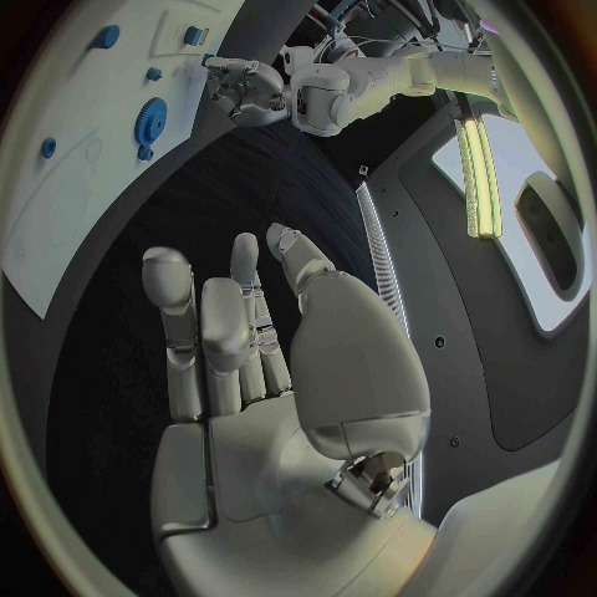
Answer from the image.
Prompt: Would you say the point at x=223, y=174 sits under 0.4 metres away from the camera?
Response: no

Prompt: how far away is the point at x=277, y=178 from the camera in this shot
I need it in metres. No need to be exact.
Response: 1.18 metres

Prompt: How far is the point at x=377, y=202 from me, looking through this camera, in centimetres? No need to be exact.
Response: 212 centimetres

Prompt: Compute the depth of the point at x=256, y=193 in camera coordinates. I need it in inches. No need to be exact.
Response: 38 inches

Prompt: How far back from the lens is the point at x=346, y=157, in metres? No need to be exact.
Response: 2.40 metres

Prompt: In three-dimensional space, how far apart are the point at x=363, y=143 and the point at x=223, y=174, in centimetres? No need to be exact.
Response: 247 centimetres

